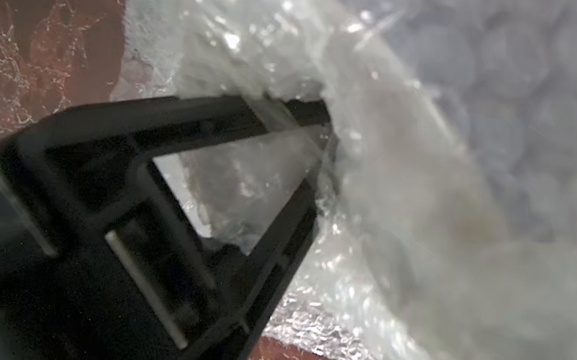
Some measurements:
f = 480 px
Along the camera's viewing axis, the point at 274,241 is 13 cm out.
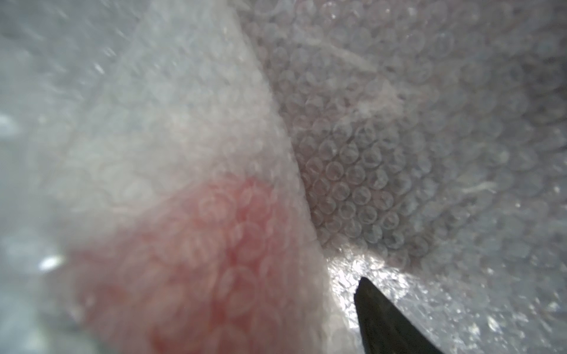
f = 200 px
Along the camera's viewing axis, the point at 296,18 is 9 cm out.
